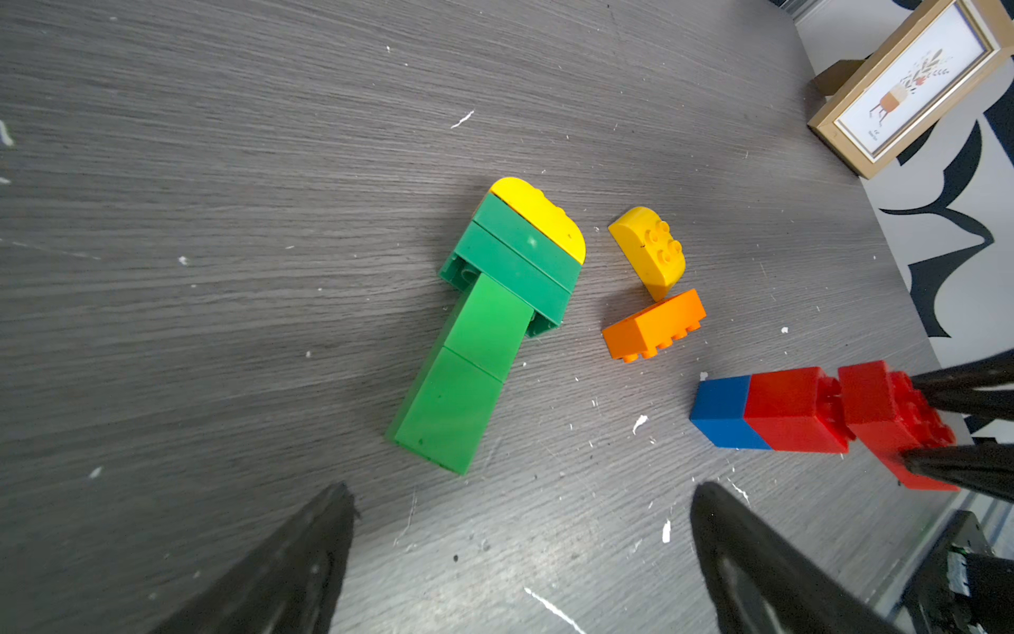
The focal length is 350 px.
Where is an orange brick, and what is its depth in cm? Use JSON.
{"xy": [649, 331], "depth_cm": 20.5}
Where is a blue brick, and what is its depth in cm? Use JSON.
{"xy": [720, 406], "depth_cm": 23.3}
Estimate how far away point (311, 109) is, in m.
0.182
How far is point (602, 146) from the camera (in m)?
0.282
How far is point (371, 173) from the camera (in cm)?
18.8
